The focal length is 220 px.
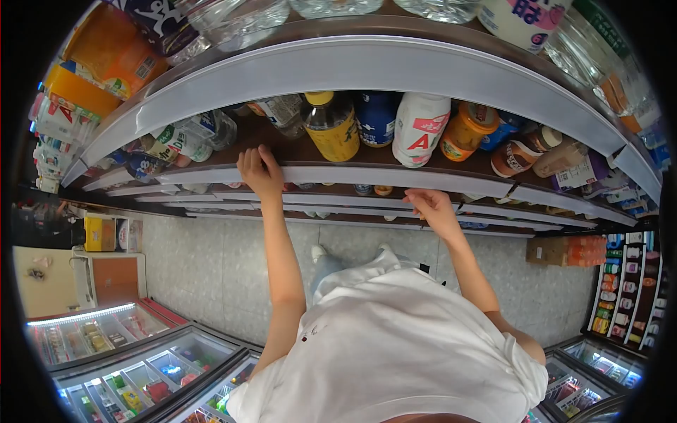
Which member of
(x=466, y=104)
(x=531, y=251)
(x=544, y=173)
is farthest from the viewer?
(x=531, y=251)

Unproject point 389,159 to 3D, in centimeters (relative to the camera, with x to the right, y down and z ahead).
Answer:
(7.2, -10.0, 34.7)

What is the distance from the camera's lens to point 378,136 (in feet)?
0.992

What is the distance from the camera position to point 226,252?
64.28 inches

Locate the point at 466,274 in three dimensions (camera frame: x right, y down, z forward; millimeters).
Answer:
(226, 104, 355)

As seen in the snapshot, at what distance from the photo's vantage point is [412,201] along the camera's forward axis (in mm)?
375

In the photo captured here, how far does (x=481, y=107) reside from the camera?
0.212 meters

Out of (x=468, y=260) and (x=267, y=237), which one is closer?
(x=468, y=260)

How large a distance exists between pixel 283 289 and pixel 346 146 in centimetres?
27.7

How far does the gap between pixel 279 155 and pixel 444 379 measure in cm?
44.0

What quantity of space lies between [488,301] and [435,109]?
0.362 metres

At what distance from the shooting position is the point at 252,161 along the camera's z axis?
33.6 centimetres

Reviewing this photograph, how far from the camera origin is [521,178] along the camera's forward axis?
12.31 inches

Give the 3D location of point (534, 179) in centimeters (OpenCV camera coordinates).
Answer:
(38.2, -8.1, 31.2)

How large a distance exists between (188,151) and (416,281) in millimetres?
517

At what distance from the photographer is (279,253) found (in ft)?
1.302

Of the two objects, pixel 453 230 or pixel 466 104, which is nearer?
pixel 466 104

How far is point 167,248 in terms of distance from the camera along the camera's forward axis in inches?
72.57

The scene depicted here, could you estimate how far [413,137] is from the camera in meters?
0.249

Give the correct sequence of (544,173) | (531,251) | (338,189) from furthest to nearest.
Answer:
(531,251)
(338,189)
(544,173)

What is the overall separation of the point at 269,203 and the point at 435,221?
0.299 metres

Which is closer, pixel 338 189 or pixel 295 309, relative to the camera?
pixel 295 309

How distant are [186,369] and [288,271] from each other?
74.31 inches
